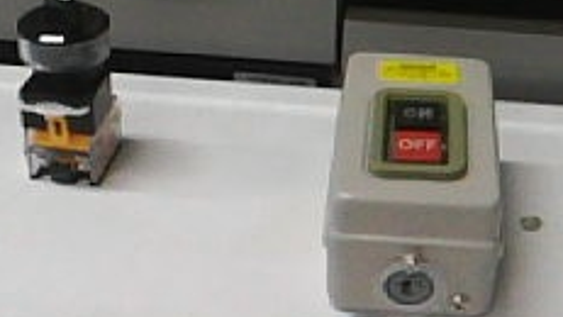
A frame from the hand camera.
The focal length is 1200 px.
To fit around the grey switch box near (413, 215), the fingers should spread 5.5 cm.
